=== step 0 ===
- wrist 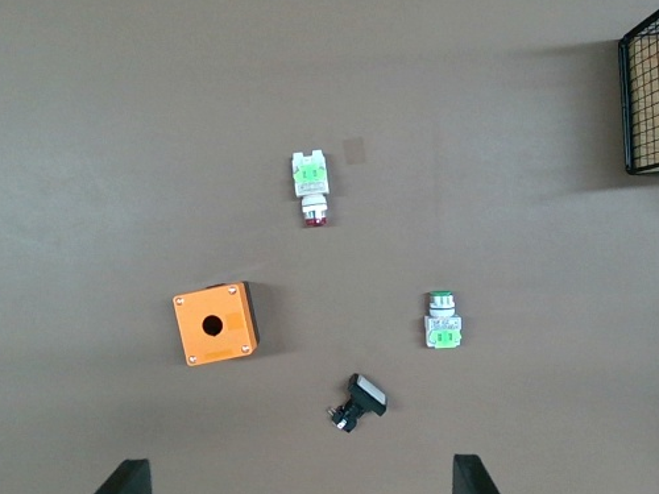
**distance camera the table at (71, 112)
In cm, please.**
60.2 centimetres

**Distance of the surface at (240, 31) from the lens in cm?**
60.0 centimetres

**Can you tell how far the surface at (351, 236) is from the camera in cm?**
60.0 centimetres

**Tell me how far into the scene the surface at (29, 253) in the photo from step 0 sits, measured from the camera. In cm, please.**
60.3 centimetres

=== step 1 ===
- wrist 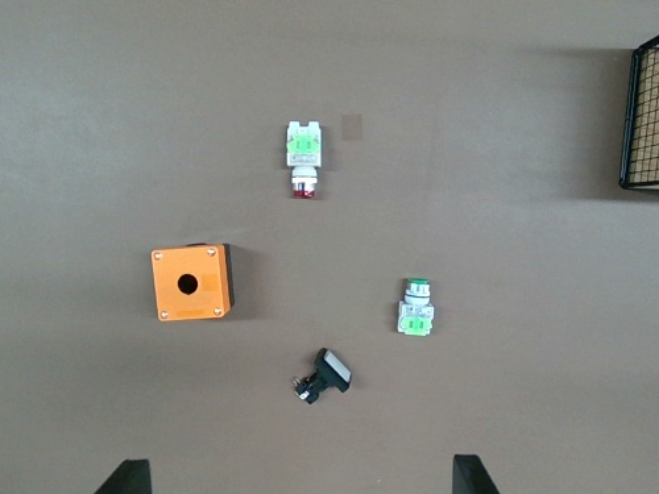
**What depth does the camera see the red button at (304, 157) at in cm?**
57.3 centimetres

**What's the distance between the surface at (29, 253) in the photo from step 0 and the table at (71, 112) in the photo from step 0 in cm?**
17.2 centimetres

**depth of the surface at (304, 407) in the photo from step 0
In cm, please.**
60.1 centimetres

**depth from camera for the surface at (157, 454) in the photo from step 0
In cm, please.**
60.3 centimetres

